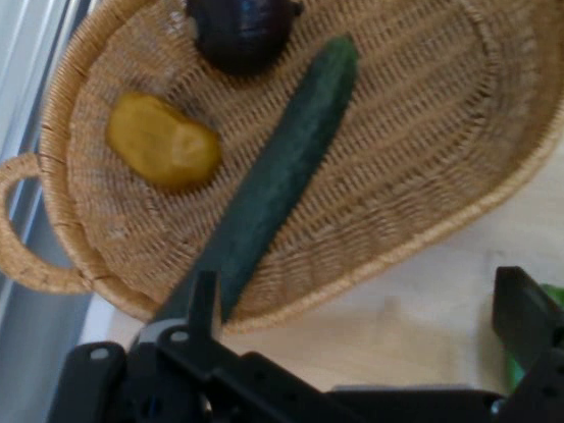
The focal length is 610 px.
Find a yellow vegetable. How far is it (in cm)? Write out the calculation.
Position in the image: (163, 142)
Opposite edges: (110, 113), (212, 175)
Span in pixels = sqrt((212 - 110)**2 + (175 - 113)**2) = 119 px
Actual span ~ 8.8 cm
Depth = focal length * actual span / span in pixels = 610 * 8.8 / 119 = 45.1 cm
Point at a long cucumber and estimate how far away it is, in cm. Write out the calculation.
Position in the image: (284, 171)
Opposite edges: (246, 175), (295, 204)
Span in pixels = sqrt((295 - 246)**2 + (204 - 175)**2) = 57 px
Actual span ~ 3.6 cm
Depth = focal length * actual span / span in pixels = 610 * 3.6 / 57 = 38.5 cm
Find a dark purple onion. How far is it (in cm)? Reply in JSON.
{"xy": [241, 10], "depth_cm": 40.8}
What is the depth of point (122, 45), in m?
0.472
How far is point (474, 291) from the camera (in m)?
0.395
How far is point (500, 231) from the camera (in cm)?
39.7
